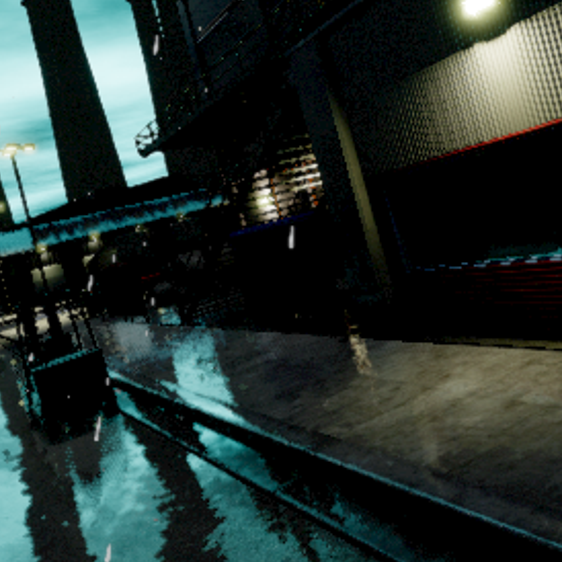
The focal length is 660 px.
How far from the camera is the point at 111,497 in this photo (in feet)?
26.1

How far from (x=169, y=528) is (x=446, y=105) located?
5727 mm

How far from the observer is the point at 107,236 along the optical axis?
7480 cm

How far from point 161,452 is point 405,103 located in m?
5.63

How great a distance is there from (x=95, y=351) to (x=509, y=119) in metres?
7.67

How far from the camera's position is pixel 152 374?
13206 millimetres

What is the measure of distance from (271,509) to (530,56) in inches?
210

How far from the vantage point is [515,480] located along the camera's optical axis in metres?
4.67

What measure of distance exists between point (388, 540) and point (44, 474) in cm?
619

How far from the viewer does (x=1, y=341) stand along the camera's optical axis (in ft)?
122

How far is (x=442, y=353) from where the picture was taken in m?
8.41

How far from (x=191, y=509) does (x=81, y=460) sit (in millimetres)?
3504

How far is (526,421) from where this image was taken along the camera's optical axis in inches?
219

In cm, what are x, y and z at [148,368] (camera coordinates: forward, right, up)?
(1404, -252, -161)

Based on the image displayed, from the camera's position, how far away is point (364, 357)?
9459 millimetres

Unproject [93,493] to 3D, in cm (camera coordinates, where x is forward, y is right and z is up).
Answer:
(831, -204, -232)

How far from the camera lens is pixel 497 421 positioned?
18.9 ft

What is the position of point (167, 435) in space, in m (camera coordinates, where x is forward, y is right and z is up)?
(9.50, -1.43, -1.97)
